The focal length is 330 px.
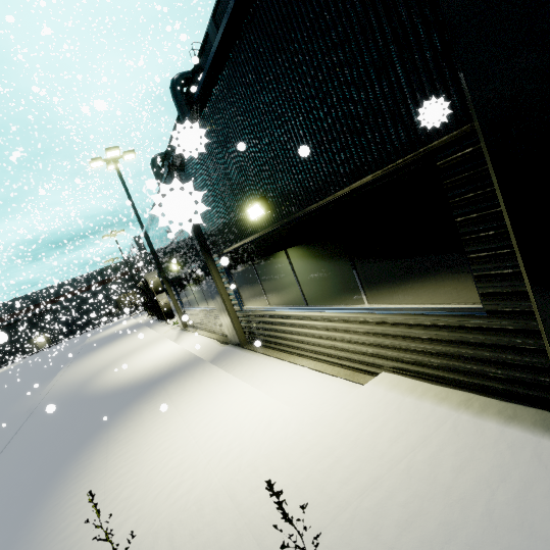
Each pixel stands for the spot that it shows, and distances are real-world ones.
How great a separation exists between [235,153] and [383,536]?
209 inches

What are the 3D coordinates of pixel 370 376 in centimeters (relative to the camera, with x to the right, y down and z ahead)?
(137, 145, 474)

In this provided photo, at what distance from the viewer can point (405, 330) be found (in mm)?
3849

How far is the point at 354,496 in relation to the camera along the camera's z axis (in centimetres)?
266

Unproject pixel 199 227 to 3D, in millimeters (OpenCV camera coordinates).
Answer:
(-2011, -1267, 8557)

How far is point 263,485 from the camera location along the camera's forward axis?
3156 millimetres

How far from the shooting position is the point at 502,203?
7.79ft

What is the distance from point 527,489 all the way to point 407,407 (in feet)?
4.34

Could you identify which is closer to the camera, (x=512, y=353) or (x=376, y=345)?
(x=512, y=353)

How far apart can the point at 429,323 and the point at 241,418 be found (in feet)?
9.29

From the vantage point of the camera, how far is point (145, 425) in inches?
223

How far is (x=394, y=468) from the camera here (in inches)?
110

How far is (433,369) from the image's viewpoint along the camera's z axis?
12.2 ft

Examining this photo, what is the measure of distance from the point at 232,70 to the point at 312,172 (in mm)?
2086

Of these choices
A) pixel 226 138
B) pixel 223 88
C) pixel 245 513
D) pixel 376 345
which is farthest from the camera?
pixel 226 138

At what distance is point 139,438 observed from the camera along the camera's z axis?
5.22 metres

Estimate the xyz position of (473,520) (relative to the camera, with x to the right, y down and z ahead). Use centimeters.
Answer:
(129, 161, 217)

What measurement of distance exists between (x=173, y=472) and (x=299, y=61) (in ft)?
16.4

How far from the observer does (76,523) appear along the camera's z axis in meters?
3.60

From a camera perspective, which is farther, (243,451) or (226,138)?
(226,138)

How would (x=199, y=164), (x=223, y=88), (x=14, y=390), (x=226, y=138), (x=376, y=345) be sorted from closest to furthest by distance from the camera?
(x=376, y=345), (x=223, y=88), (x=226, y=138), (x=199, y=164), (x=14, y=390)

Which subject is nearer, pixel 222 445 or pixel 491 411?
pixel 491 411

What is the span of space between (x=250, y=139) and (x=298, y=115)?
49.1 inches
